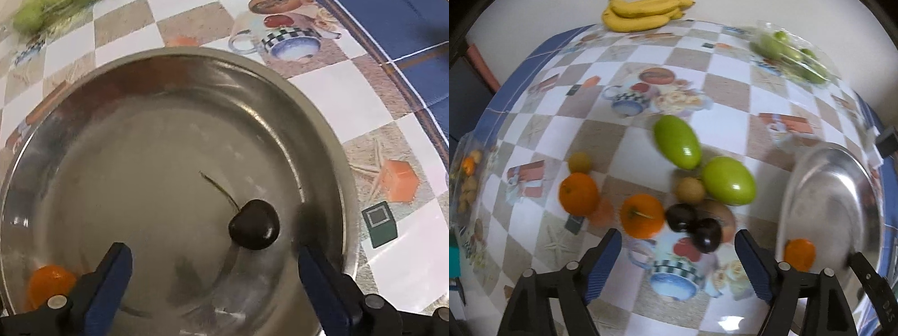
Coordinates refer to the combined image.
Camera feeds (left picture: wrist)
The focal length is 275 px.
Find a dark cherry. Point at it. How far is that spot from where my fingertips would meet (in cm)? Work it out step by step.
Where the fingertips would meet: at (215, 251), depth ≈ 12.9 cm
Dark cherry: at (253, 231), depth ≈ 13.8 cm
Forward = object depth - fingertip depth = 13.8 - 12.9 = 0.9 cm
Right of the fingertips ≈ 2.0 cm
Down from the fingertips ≈ -0.8 cm
Distance = √(forward² + right² + down²) = √(0.9² + 2.0² + (-0.8)²) = 2.3 cm
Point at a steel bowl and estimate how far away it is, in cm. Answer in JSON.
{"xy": [89, 153], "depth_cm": 19.4}
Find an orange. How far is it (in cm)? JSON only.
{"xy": [49, 281], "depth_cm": 13.9}
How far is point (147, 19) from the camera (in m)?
0.24
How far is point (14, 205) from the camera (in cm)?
16.6
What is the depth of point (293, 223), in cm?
15.0
